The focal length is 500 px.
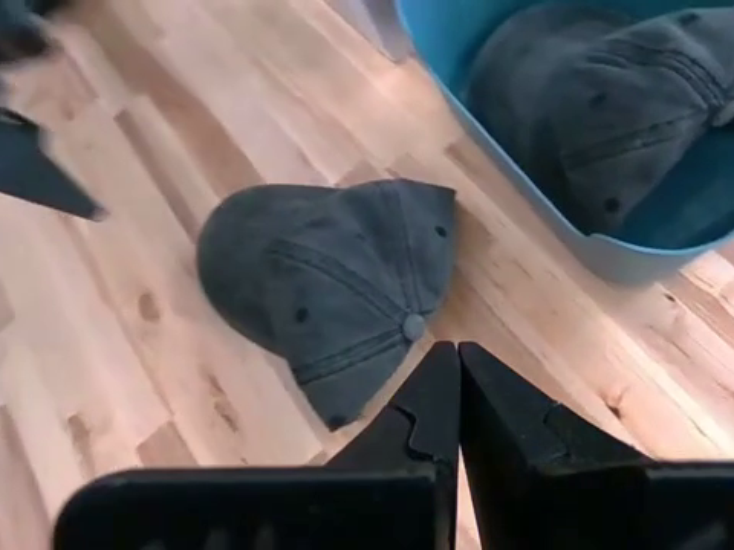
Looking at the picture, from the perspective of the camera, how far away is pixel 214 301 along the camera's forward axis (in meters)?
0.418

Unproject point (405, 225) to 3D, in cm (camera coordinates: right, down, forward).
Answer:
(2.7, -3.3, 33.2)

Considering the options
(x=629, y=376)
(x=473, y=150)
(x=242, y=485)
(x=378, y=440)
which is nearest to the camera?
(x=242, y=485)

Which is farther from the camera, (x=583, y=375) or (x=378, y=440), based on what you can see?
(x=583, y=375)

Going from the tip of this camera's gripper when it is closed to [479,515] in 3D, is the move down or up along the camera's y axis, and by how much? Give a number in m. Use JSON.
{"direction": "down", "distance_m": 0.023}

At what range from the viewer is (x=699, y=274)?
1.065 ft

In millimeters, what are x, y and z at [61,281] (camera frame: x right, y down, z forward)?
(-292, 7, 504)

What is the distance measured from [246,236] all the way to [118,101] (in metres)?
0.287

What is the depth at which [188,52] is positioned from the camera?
55.2 centimetres

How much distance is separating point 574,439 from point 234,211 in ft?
1.266

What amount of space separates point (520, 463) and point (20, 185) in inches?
13.08

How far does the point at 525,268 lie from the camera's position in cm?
36.4

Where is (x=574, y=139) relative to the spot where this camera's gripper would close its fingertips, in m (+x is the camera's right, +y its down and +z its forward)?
(0.101, -0.098, 0.172)

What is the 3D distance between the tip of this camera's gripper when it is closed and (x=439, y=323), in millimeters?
267

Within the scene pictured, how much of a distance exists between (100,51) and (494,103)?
47.7 centimetres

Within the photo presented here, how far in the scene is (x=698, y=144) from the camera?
0.343m

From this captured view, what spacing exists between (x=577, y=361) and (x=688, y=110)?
17.4 cm

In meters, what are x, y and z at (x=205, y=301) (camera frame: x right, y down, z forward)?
(-0.139, 0.023, 0.444)

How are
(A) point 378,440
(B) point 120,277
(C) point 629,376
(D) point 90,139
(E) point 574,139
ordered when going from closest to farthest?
(A) point 378,440 → (E) point 574,139 → (C) point 629,376 → (B) point 120,277 → (D) point 90,139

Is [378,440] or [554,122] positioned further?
[554,122]

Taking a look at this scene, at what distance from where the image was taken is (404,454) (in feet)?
0.195

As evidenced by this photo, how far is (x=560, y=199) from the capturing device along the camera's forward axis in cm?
30.7

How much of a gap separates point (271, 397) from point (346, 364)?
13.0cm

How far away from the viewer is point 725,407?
0.297 m

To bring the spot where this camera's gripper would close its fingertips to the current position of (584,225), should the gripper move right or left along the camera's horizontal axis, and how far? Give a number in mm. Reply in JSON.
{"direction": "right", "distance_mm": 114}

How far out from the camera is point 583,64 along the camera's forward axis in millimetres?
289

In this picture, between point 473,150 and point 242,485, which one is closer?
point 242,485
